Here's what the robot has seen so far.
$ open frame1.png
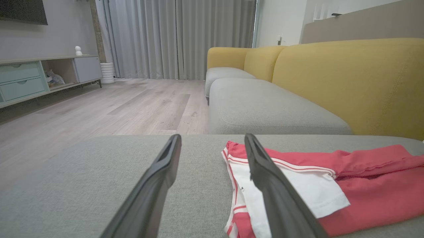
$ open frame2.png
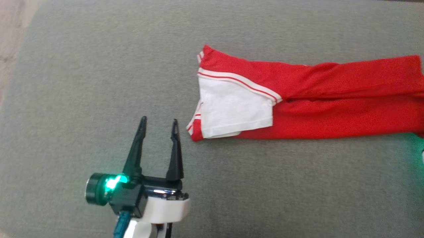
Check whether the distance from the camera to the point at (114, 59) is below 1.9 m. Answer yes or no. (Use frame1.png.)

No.

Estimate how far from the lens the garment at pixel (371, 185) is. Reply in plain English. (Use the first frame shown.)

The z-distance from the camera to the garment at pixel (371, 185) is 0.22 m.

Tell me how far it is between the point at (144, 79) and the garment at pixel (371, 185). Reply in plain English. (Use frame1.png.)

The 3D distance between the point at (144, 79) and the garment at pixel (371, 185) comes to 3.79 m.

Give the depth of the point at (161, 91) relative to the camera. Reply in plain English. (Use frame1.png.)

The distance between the camera and the point at (161, 91) comes out to 2.45 m.

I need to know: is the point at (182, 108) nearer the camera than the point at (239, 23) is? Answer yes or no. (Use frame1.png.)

Yes.

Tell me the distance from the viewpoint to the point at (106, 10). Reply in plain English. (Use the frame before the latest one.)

The depth of the point at (106, 10) is 3.00 m.

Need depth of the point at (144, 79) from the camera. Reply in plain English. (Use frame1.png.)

Seen from the camera, the point at (144, 79) lies at a depth of 3.44 m.

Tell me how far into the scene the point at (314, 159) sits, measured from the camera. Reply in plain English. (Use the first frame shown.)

In camera coordinates, the point at (314, 159) has a depth of 0.26 m.

